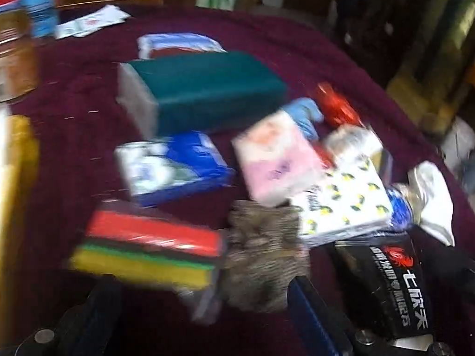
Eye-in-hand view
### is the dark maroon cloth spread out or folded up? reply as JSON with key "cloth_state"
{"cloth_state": "spread out"}

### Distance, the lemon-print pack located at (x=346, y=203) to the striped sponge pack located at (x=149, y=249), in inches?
5.4 inches

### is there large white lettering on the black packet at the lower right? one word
Yes

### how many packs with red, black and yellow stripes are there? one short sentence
There is one striped pack.

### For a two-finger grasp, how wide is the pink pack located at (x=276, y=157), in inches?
2.3 inches

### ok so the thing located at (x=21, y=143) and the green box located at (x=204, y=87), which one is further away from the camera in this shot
The green box

